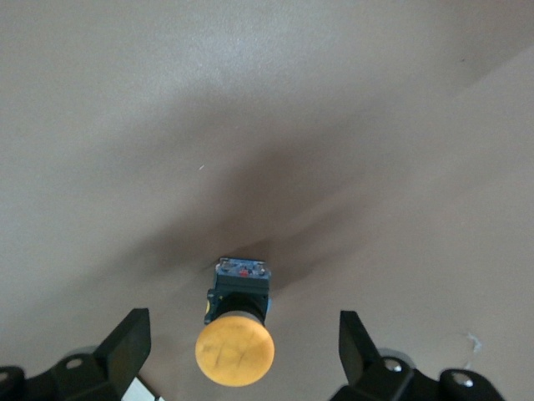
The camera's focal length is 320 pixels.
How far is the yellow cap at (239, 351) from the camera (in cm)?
15.0
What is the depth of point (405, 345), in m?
0.26
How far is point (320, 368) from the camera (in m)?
0.26
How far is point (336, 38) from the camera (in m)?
0.19
